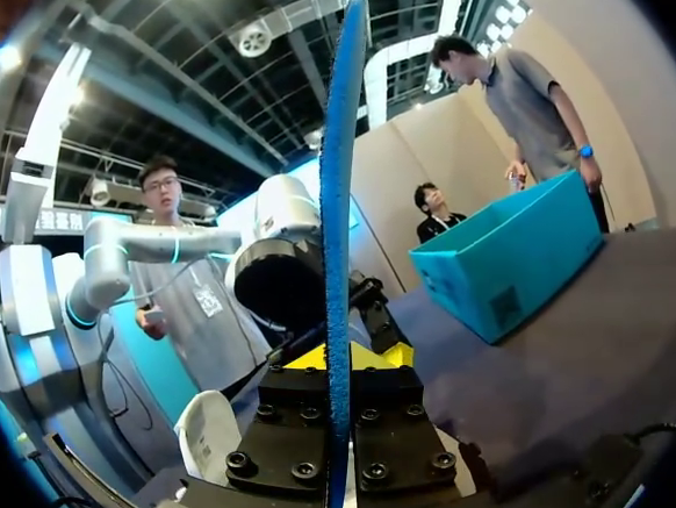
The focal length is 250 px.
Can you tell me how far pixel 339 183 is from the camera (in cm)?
6.3

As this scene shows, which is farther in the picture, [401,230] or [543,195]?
[401,230]

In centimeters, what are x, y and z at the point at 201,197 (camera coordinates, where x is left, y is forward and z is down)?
(356.1, 555.7, -147.8)

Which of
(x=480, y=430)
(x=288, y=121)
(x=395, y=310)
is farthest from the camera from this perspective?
(x=288, y=121)

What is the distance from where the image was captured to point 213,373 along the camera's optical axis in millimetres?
734

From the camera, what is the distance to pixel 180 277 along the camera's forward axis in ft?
2.499

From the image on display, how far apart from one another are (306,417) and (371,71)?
5100mm

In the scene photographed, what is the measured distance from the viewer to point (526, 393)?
15.3 centimetres

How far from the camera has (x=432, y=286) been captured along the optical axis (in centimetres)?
50.8

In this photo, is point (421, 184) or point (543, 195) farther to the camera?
point (421, 184)

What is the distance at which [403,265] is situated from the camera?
1945 mm

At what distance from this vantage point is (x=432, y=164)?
6.069 feet

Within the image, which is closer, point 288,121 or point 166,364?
point 166,364

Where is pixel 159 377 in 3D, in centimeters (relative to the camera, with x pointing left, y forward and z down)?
(176.2, 170.6, 121.2)

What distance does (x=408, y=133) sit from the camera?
1.877 m

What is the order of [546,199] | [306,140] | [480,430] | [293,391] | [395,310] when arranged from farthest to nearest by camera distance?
[306,140], [395,310], [546,199], [480,430], [293,391]

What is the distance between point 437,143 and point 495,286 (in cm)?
196.4

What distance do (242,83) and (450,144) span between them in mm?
3804

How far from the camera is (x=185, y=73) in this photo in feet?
8.463

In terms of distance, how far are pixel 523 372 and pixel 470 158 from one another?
208.3 centimetres

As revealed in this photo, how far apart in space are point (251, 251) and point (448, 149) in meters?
2.117

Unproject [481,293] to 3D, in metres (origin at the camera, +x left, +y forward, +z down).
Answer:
(-0.181, 0.269, 0.050)

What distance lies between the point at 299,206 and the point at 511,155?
7.325 ft
